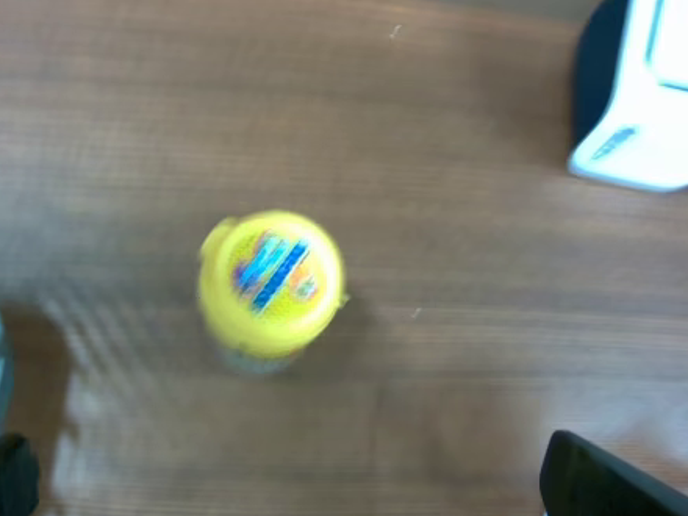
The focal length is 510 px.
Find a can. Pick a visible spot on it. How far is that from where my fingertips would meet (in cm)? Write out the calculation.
Where the fingertips would meet: at (284, 460), depth ≈ 9.5 cm
Can: at (274, 297), depth ≈ 19.1 cm
Forward = object depth - fingertip depth = 19.1 - 9.5 = 9.6 cm
Right of the fingertips ≈ -0.5 cm
Down from the fingertips ≈ -2.7 cm
Distance = √(forward² + right² + down²) = √(9.6² + (-0.5)² + (-2.7)²) = 10.0 cm
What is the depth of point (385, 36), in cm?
35.7
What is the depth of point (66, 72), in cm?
31.7
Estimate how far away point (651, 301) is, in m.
0.32
